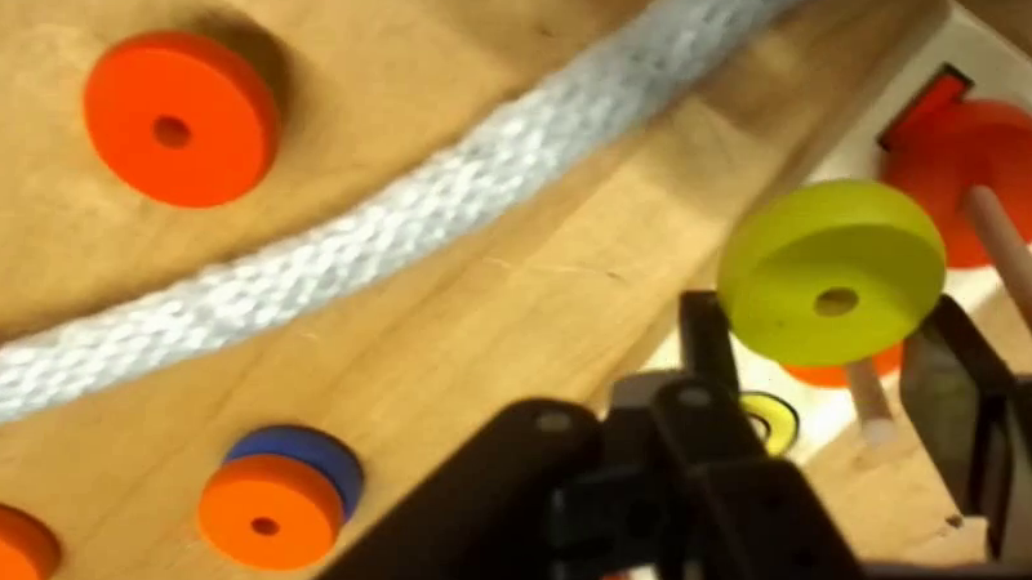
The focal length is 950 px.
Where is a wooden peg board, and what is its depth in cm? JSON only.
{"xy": [969, 47], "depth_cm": 19.1}
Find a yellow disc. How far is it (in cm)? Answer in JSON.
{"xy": [832, 245], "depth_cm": 14.8}
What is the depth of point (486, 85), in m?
0.203
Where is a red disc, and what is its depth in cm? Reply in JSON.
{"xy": [1021, 160], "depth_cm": 19.1}
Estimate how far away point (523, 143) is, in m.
0.200
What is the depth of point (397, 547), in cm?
9.6
